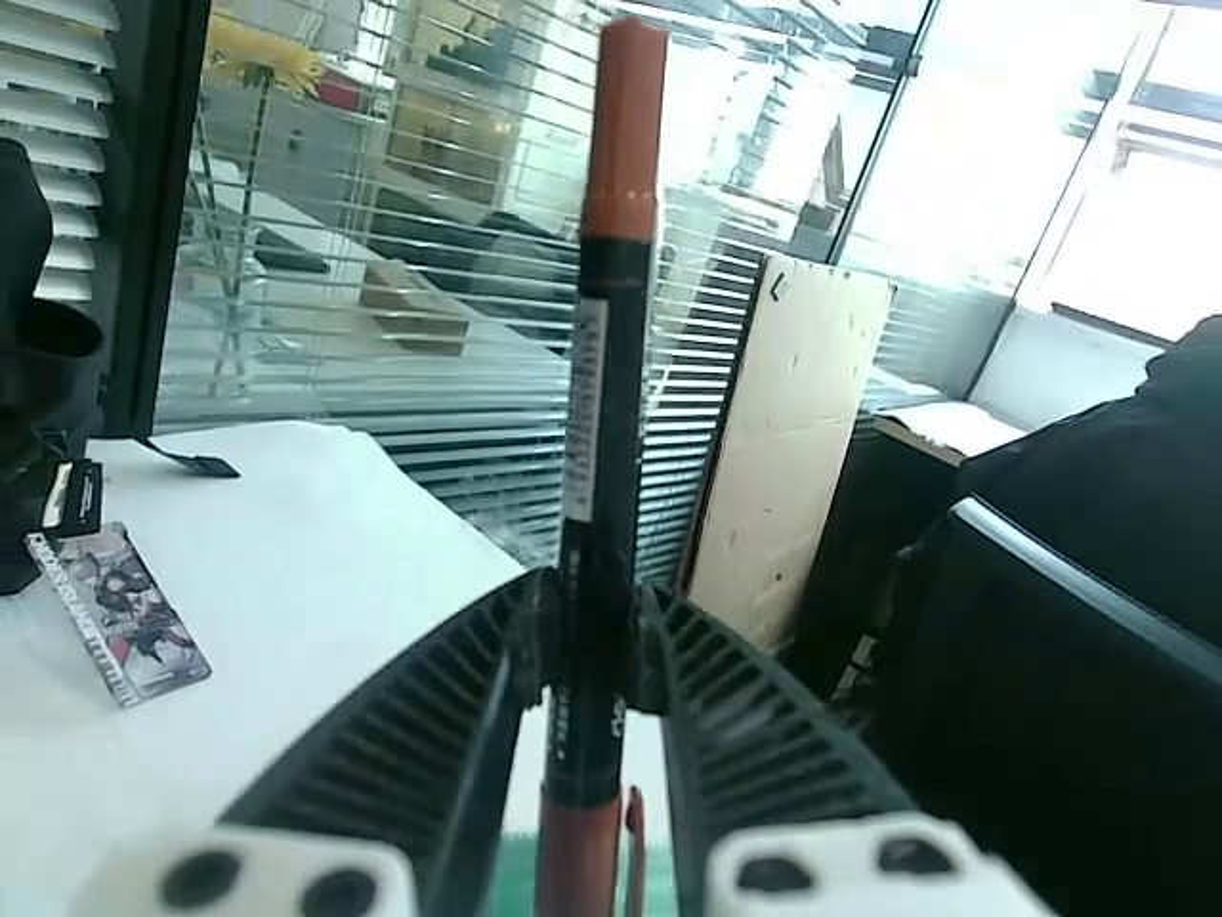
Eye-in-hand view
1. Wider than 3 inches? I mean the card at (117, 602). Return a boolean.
False
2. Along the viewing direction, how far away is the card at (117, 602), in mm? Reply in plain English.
The card at (117, 602) appears at a camera distance of 430 millimetres.
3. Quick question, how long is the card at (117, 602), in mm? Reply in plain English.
The longest visible dimension of the card at (117, 602) is 92 millimetres.
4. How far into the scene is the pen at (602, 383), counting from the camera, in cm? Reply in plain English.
The z-distance from the camera to the pen at (602, 383) is 12.4 centimetres.
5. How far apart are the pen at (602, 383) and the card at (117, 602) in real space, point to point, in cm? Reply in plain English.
The real-world distance between the pen at (602, 383) and the card at (117, 602) is approximately 40.5 centimetres.
